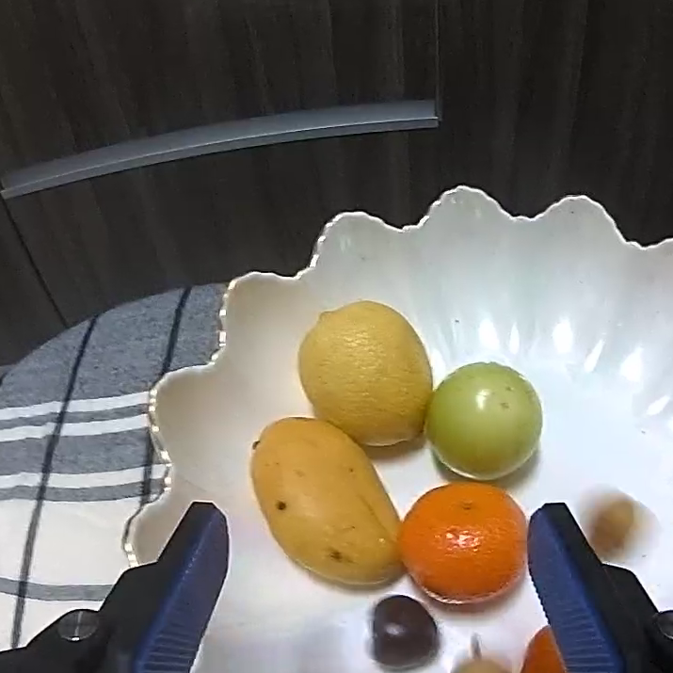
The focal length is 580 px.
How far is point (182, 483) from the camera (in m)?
0.20
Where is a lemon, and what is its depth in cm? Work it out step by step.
Location: (366, 371)
Edges: (347, 304), (383, 447)
Size in the image = √((383 − 347)² + (447 − 304)²) = 147 px
Physical size ≈ 6.1 cm
Distance from the camera = focal length × physical size / size in the image = 580 × 6.1 / 147 = 24.1 cm
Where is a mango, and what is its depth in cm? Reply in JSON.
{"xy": [323, 511], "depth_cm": 20.4}
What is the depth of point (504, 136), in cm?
68.3
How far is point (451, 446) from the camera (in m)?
0.23
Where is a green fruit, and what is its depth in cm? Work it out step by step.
Location: (483, 420)
Edges: (427, 412), (541, 431)
Size in the image = √((541 − 427)² + (431 − 412)²) = 116 px
Physical size ≈ 4.7 cm
Distance from the camera = focal length × physical size / size in the image = 580 × 4.7 / 116 = 23.5 cm
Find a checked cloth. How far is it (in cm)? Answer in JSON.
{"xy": [37, 506], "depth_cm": 25.4}
